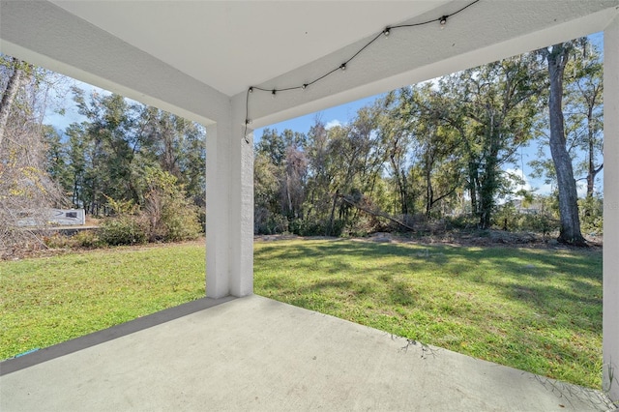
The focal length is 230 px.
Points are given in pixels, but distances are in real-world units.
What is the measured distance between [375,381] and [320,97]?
198cm

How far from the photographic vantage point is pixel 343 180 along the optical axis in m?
8.87

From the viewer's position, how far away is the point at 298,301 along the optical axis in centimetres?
252

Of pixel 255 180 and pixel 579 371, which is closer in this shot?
pixel 579 371

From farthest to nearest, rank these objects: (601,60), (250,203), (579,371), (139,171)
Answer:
(139,171), (601,60), (250,203), (579,371)

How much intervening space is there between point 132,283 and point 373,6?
12.9ft

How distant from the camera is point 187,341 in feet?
5.30

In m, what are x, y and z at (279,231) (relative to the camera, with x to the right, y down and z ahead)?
(-1.21, 1.02, 8.92)

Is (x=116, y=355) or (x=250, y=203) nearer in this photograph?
(x=116, y=355)

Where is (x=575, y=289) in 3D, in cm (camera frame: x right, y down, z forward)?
(321, 101, 271)

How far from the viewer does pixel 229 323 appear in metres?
1.88

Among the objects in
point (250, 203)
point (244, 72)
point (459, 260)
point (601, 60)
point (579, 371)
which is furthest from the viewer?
point (601, 60)

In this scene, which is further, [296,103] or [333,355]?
[296,103]

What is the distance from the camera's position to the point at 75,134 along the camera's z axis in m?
8.42

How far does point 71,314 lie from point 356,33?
11.4ft

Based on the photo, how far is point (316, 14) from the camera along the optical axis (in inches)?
56.9

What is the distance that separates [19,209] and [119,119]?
8.12 m

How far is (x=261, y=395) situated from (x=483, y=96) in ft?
30.9

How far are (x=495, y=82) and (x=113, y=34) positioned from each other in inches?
367

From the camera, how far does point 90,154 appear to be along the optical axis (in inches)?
353

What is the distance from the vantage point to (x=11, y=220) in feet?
11.2

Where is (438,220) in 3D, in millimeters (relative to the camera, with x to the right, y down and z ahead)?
(4234, 492, 7379)

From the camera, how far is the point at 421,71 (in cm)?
149
